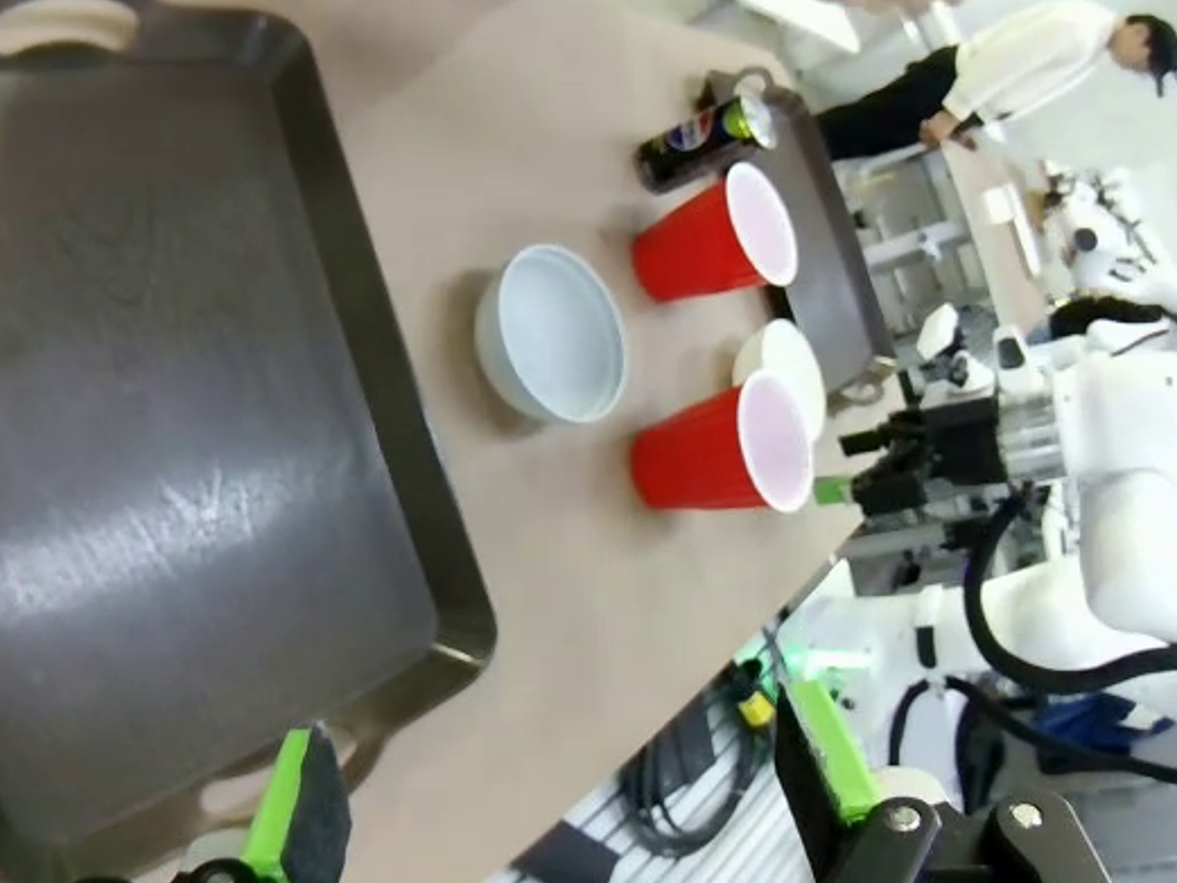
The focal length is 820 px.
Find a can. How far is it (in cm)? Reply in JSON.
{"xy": [696, 147], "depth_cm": 65.8}
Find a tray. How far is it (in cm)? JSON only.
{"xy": [154, 509], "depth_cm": 36.1}
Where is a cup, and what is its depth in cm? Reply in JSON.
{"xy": [728, 238], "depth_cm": 56.6}
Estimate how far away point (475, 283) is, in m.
0.54
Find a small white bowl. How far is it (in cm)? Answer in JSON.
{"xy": [547, 326], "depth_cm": 55.5}
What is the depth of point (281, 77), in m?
0.45
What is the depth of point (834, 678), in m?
1.03
